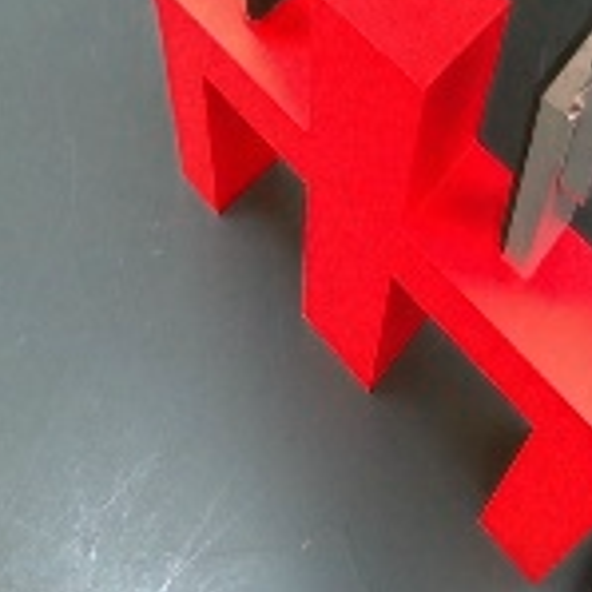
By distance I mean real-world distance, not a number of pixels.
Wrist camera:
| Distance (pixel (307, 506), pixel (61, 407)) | 7.8cm |
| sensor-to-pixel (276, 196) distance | 22.8cm |
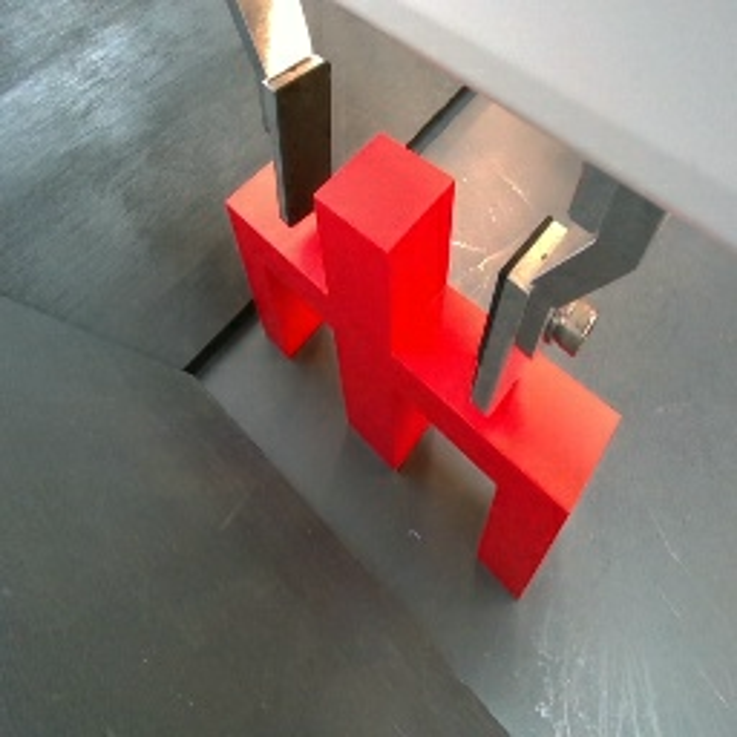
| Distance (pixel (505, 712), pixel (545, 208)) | 20.7cm |
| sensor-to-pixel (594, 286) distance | 9.6cm |
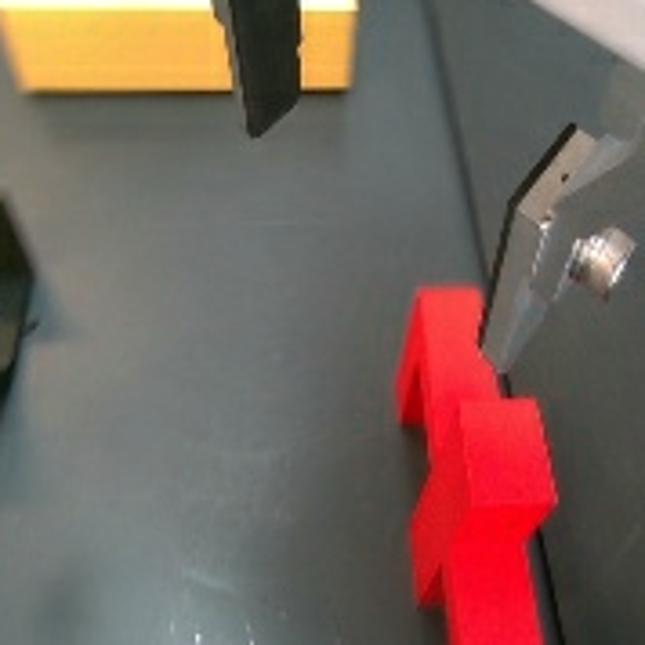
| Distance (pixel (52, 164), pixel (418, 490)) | 28.4cm |
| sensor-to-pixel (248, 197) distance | 37.6cm |
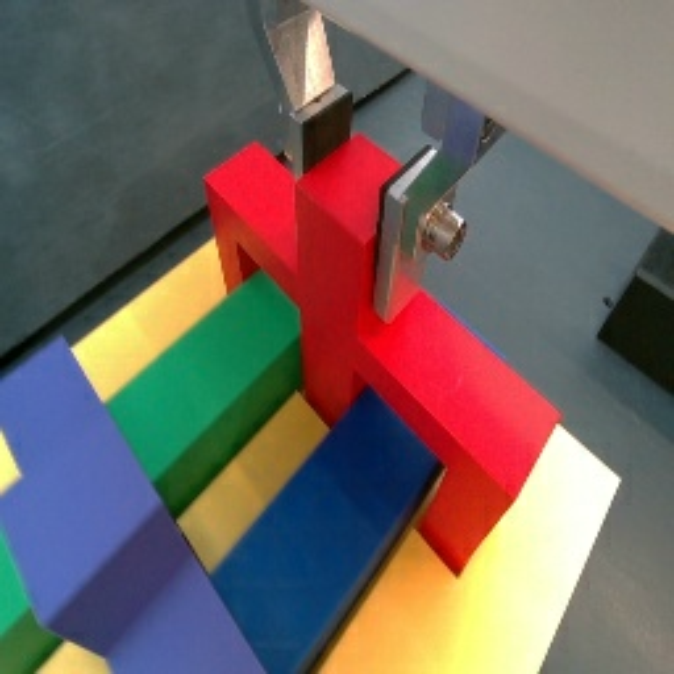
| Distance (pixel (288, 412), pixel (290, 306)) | 3.8cm |
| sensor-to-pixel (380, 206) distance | 11.7cm |
